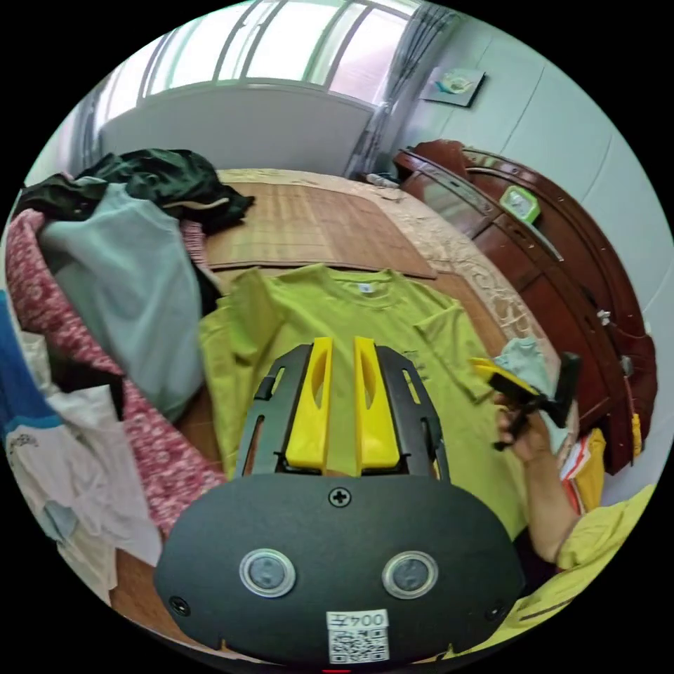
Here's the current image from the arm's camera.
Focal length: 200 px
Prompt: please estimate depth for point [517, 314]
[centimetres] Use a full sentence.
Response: Measured from the camera, point [517, 314] is 70.6cm away.

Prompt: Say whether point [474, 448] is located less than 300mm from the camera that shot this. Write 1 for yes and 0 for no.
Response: 0

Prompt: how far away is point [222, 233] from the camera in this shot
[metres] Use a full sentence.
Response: From where the picture was taken, point [222, 233] is about 0.496m away.

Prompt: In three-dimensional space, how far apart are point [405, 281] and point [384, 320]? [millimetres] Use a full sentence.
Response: Going straight from point [405, 281] to point [384, 320] covers 197mm.

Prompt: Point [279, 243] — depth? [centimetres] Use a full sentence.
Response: Point [279, 243] lies at roughly 53.3cm from the camera.

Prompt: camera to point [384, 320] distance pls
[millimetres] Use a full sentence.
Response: The depth of point [384, 320] is 481mm.

